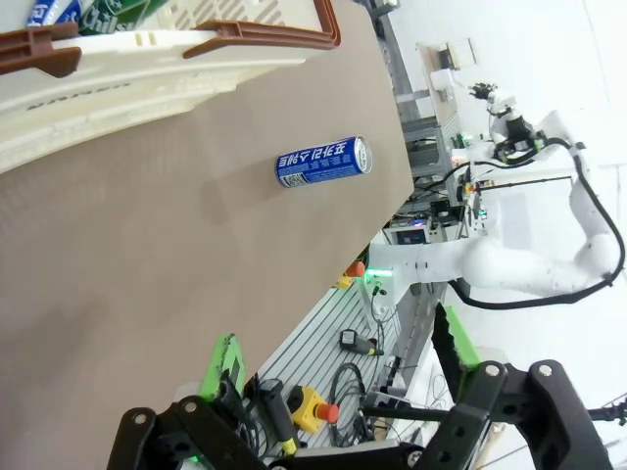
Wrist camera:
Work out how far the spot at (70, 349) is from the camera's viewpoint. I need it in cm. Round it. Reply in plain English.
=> The spot at (70, 349) has a depth from the camera of 25 centimetres.
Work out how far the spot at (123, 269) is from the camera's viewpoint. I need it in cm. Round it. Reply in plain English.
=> The spot at (123, 269) has a depth from the camera of 31 centimetres.
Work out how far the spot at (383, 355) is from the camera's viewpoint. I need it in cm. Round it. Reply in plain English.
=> The spot at (383, 355) has a depth from the camera of 112 centimetres.
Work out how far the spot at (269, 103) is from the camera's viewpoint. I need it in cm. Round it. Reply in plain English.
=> The spot at (269, 103) has a depth from the camera of 51 centimetres.
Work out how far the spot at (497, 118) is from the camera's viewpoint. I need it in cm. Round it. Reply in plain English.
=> The spot at (497, 118) has a depth from the camera of 85 centimetres.
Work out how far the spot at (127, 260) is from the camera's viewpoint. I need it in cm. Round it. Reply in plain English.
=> The spot at (127, 260) has a depth from the camera of 31 centimetres.
